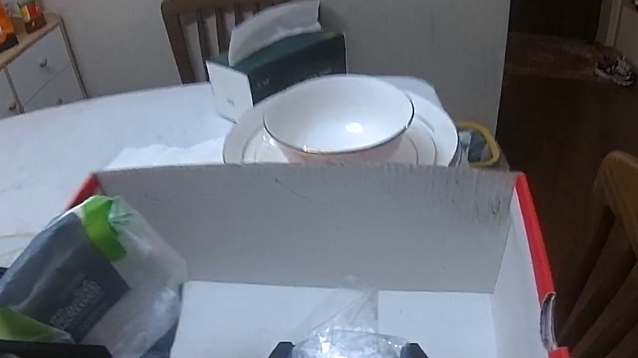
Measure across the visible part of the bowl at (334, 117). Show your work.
True size ≈ 11.6 cm
Opposite edges: (263, 118), (413, 118)
Apparent size = 413 − 263 = 150 px
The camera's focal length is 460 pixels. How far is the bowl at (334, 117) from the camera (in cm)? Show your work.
Distance = focal length × true size ÷ apparent size = 460 × 11.6 ÷ 150 = 35.6 cm
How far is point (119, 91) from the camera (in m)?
1.262
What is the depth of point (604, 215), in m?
0.457
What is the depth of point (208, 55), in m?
1.178
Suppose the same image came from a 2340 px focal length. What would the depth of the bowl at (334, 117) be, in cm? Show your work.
Distance = focal length × true size ÷ apparent size = 2340 × 11.6 ÷ 150 = 181.0 cm
